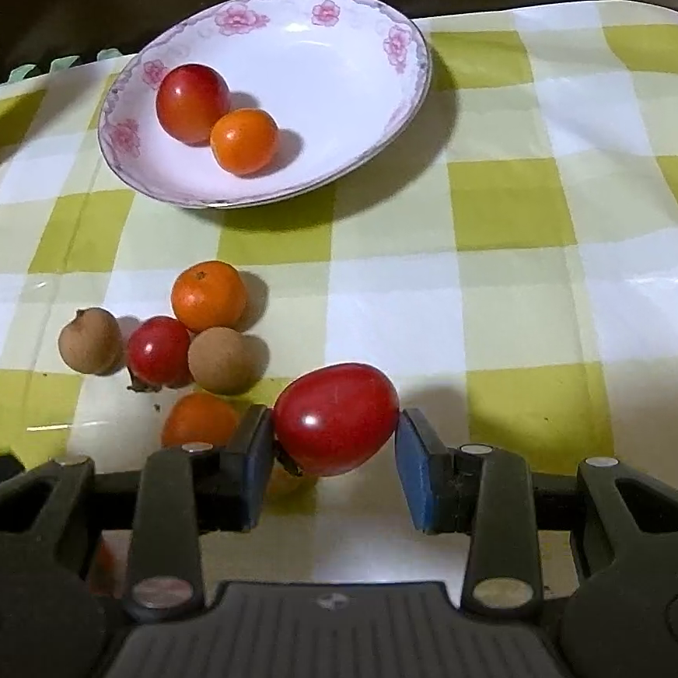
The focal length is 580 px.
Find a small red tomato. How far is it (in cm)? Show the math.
Position in the image: (337, 414)
Edges: (288, 452), (387, 377)
Span in the image = √((387 - 288)² + (452 - 377)²) = 124 px
Actual span ≈ 3.1 cm
Distance from the camera = focal length × actual span / span in the image = 580 × 3.1 / 124 = 14.5 cm
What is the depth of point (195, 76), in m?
0.290
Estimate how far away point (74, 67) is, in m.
0.398
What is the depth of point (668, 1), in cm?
66.0
